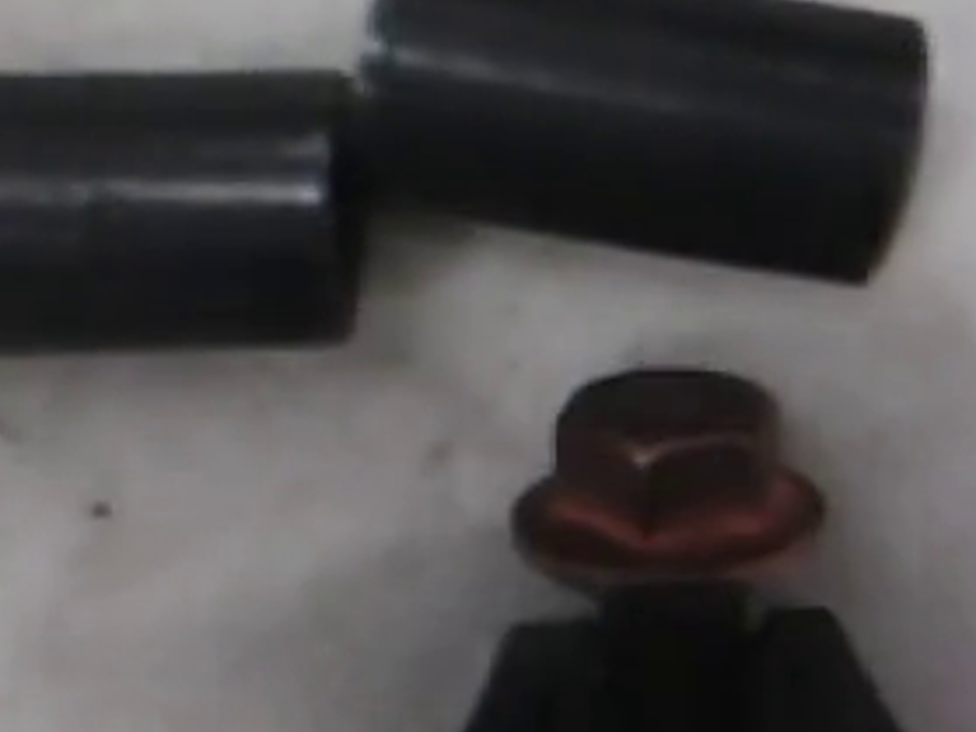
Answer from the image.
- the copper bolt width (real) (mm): 16
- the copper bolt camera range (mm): 96
